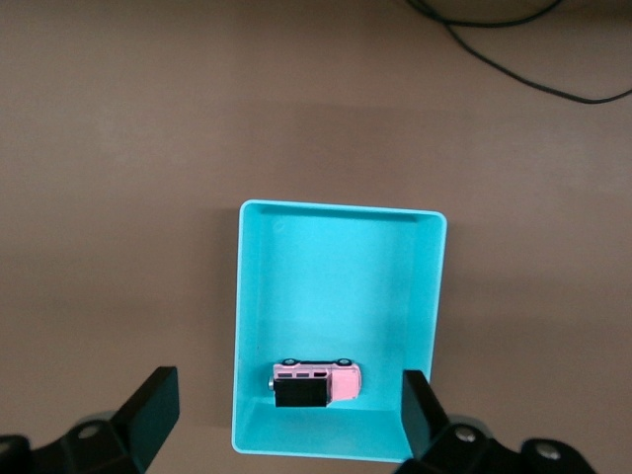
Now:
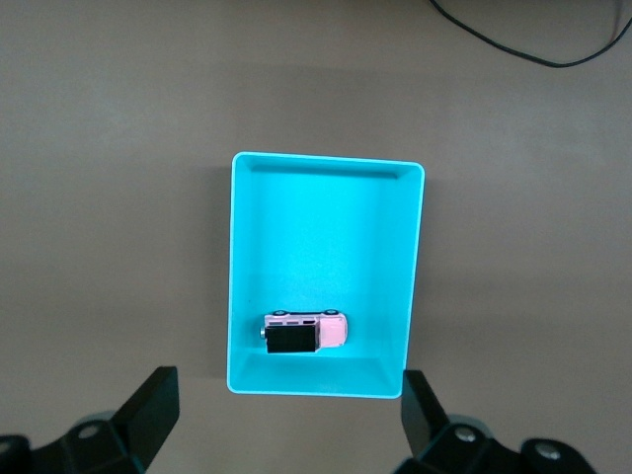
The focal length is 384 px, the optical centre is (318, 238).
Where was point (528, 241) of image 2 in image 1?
[558, 288]
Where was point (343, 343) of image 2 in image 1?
[356, 395]
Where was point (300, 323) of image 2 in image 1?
[311, 375]
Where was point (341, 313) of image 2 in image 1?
[354, 363]
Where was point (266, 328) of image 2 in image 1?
[274, 380]
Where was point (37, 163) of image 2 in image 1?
[41, 203]
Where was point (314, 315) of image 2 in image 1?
[326, 365]
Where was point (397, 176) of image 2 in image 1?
[417, 220]
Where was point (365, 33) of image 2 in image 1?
[383, 69]
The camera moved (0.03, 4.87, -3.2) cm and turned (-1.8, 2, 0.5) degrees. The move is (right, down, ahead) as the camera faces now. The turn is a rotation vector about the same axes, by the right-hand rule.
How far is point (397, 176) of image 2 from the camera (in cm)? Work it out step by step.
In image 1: (417, 220)
Lens distortion: small
Corrected for the turn = (417, 220) rotated by (1.8, -2, -0.5) degrees = (403, 207)
Disparity in y = 207 - 176 = 31 px
Pixels from centre = 207 - 238 = -31 px
Depth = (focal length * move down - pixels from centre * move ahead) / disparity = (384 * 4.87 - (-31) * (-3.2)) / 31 = (1870.08 - 99.2) / 31 = 1770.88 / 31 = 57.1 cm
